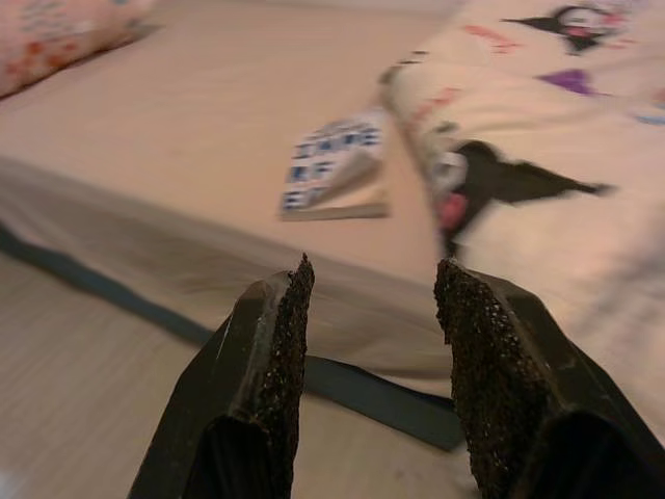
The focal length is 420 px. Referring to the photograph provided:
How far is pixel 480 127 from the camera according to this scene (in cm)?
45.9

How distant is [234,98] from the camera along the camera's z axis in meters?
0.835

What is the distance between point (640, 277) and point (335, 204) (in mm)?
325

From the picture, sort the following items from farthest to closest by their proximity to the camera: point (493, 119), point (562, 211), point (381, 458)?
point (381, 458), point (493, 119), point (562, 211)

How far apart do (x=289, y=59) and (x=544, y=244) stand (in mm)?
761

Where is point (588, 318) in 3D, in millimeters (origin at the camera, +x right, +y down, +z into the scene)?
(188, 53, 308)

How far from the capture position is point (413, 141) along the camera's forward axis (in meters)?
0.583

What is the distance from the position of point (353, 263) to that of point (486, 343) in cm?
41.6

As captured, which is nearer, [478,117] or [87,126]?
[478,117]

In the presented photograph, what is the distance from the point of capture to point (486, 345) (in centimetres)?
7.6

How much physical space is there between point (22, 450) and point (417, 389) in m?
0.803

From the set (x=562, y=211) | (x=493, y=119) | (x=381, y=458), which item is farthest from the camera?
(x=381, y=458)

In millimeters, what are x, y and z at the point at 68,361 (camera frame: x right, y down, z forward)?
(-598, 260, 954)

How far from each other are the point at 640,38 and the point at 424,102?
1.684 feet

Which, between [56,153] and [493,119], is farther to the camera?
[56,153]

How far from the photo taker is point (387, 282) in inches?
18.82

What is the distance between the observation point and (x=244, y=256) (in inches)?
22.13

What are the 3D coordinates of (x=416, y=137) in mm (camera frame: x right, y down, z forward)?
(113, -146, 566)

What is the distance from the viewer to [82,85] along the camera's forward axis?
3.056 feet

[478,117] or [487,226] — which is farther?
[478,117]

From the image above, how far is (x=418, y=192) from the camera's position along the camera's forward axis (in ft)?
1.824

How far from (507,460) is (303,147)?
62.7 cm

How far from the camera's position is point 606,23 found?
0.815m
